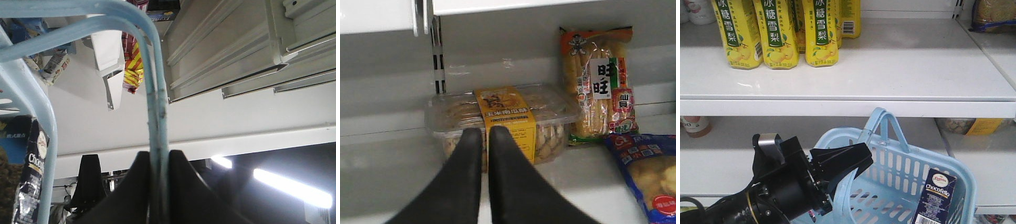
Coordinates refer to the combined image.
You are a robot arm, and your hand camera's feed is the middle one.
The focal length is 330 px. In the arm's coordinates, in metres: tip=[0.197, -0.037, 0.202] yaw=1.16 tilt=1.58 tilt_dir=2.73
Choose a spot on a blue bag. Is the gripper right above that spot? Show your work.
Blue bag: pixel (659, 177)
Where the gripper would land: (483, 153)
Error right in the image: about 0.221 m
Error up in the image: about 0.252 m (measured in the arm's xy plane; from this camera angle, the point appears below the landing spot)
Image right, in the arm's axes = (cos(yaw), sin(yaw)) = (cos(1.16), sin(1.16)) = (0.399, 0.917)
Image up, in the arm's axes = (-sin(yaw), cos(yaw)) = (-0.917, 0.399)
Move = error right * image right + error up * image up = 0.221 * (0.399, 0.917) + 0.252 * (-0.917, 0.399) = (-0.143, 0.303) m
Target = tip + move = (0.197, -0.037) + (-0.143, 0.303) = (0.054, 0.266) m
Length of the move = sqrt((-0.143)^2 + 0.303^2) = 0.335 m
Lined up (within 0.02 m)? 0.335 >= 0.02, so no
